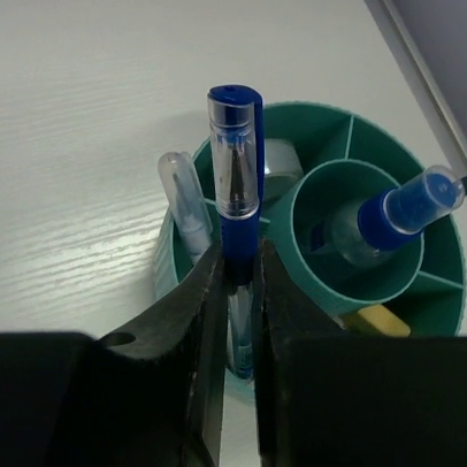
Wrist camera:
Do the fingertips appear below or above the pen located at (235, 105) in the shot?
below
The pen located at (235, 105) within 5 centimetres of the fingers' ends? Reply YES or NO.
NO
